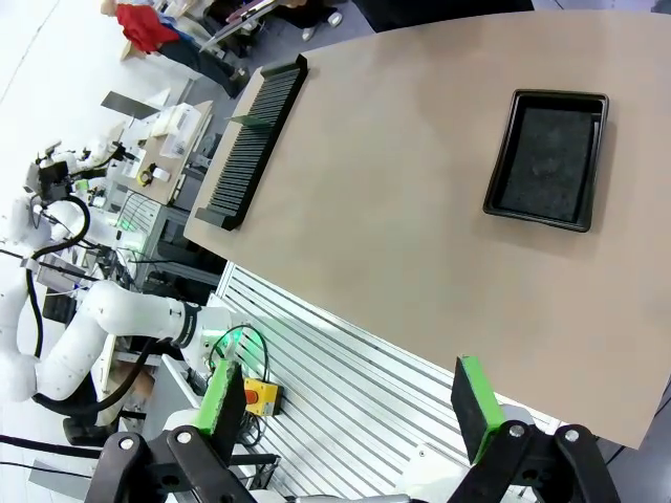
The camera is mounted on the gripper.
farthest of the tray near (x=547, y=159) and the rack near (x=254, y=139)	rack
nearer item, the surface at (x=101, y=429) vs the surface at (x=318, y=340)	surface at (x=318, y=340)
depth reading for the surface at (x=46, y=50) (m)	2.995
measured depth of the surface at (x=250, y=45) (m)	3.573
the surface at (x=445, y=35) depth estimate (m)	0.603
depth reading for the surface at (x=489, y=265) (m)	0.450
